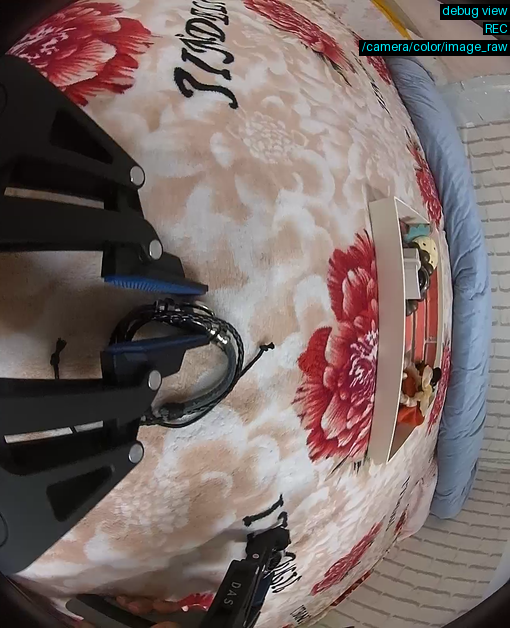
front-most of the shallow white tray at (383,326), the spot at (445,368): The shallow white tray at (383,326).
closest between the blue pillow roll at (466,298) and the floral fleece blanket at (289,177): The floral fleece blanket.
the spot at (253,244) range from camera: 147 millimeters.
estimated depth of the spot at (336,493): 232 millimeters.
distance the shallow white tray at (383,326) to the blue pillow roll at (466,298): 597 millimeters.
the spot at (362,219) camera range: 224 millimeters.
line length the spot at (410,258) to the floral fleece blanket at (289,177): 154 millimeters.
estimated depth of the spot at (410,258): 216 millimeters.
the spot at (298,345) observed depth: 173 millimeters.
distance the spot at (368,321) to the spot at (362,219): 106 millimeters.
